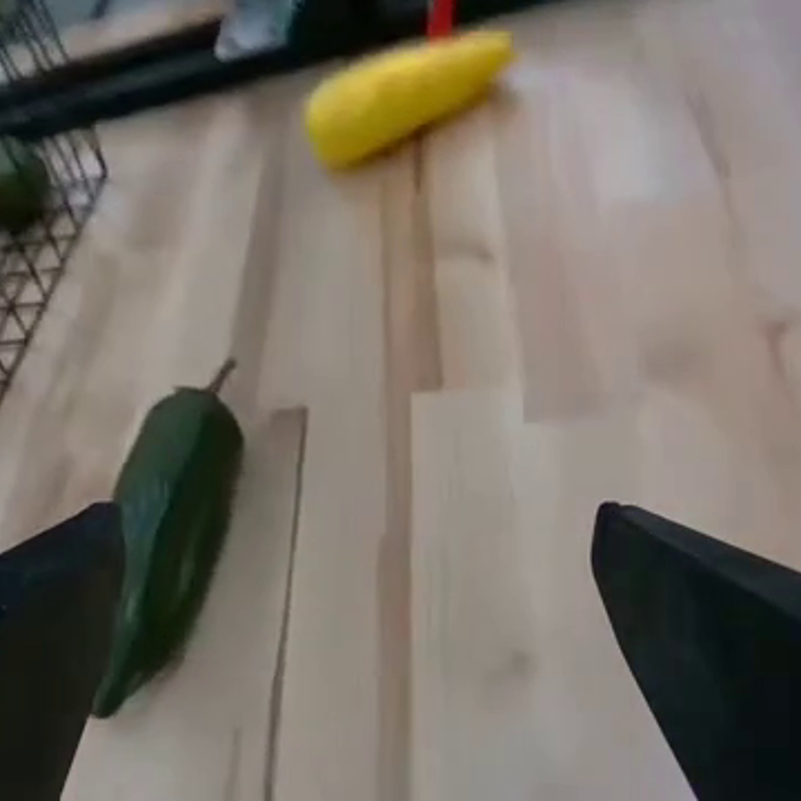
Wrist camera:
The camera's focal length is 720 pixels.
[request] If a scanner read the photo column by column starting from the left, which would it reach first: the cucumber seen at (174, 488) or the yellow corn cob?
[reply] The cucumber
[request] A guess about which side of the yellow corn cob the cucumber is on turned out correct. Which side was guessed, right or left?
[reply] Left
[request] With y growing downward, would a filter keeping objects whose y is greater than the y of the yellow corn cob keep the cucumber?
[reply] Yes
[request] Cropping away the lower part of the picture bit by bit, which of the yellow corn cob or the cucumber is the last to remain?
[reply] The yellow corn cob
